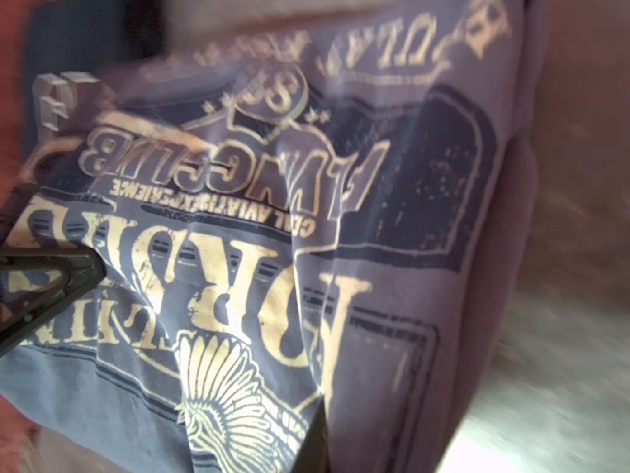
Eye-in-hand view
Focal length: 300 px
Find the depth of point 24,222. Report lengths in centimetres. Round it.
20 centimetres
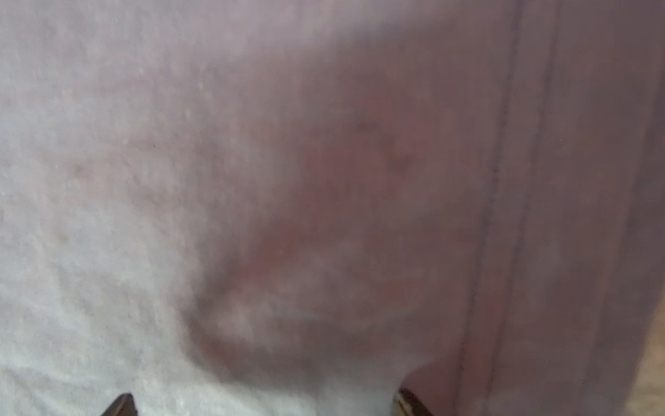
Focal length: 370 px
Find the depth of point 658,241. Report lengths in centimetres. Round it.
9 centimetres
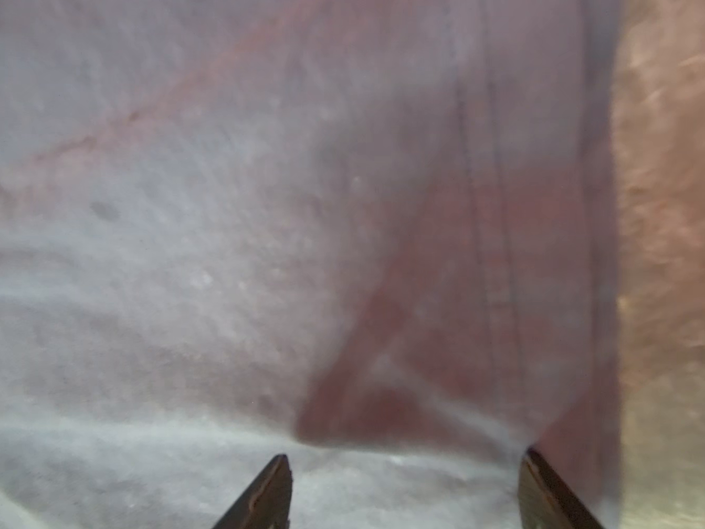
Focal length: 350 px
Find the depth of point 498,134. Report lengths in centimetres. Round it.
7 centimetres
